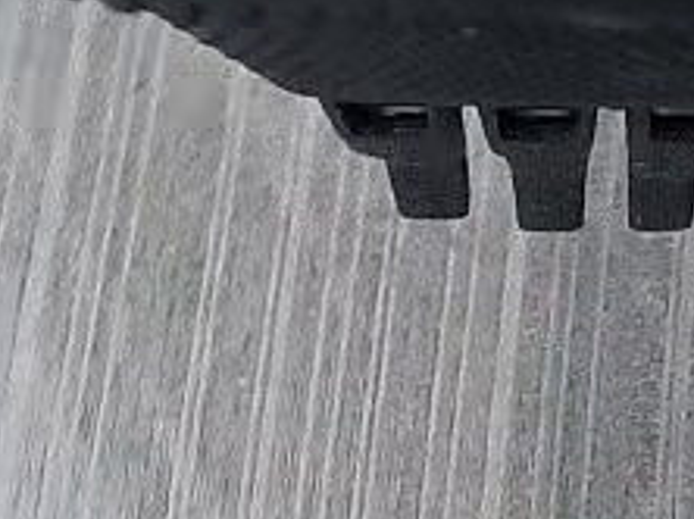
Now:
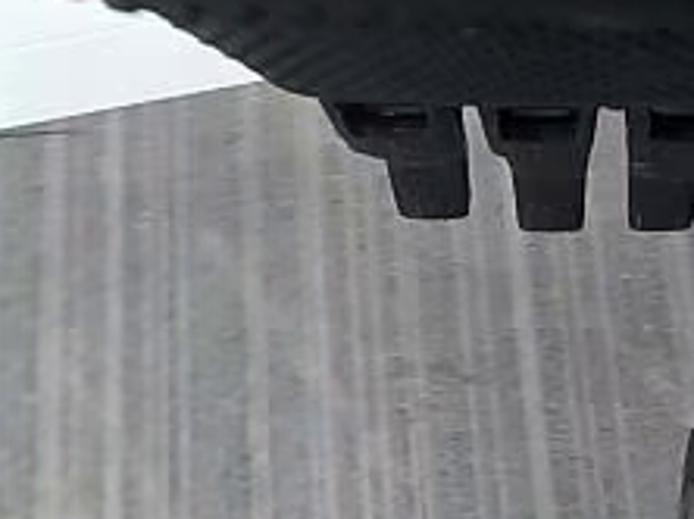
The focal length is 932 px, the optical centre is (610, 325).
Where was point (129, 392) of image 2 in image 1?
[80, 159]
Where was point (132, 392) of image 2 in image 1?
[84, 160]
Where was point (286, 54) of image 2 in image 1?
on the gripper
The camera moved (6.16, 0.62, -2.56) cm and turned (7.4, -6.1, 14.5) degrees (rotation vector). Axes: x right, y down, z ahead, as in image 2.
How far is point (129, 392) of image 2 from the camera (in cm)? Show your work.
Same point in image 1: (80, 159)
Lens distortion: small
With the camera's turn undone = (80, 159) rotated by (-7.4, 6.1, -14.5) degrees = (198, 403)
Shift in x = 198 − 129 = 69 px
Pixels from centre = 198 − 610 = -412 px
Depth = (focal length × move right − pixels from centre × move ahead) / shift = (932 × 6.16 − (-412) × (-2.56)) / 69 = (5741.12 − 1054.72) / 69 = 4686.4 / 69 = 67.9 cm
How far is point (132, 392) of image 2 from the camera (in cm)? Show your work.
Same point in image 1: (84, 160)
Lens distortion: small
With the camera's turn undone = (84, 160) rotated by (-7.4, 6.1, -14.5) degrees = (201, 403)
Shift in x = 201 − 132 = 69 px
Pixels from centre = 201 − 610 = -409 px
Depth = (focal length × move right − pixels from centre × move ahead) / shift = (932 × 6.16 − (-409) × (-2.56)) / 69 = (5741.12 − 1047.04) / 69 = 4694.08 / 69 = 68.0 cm
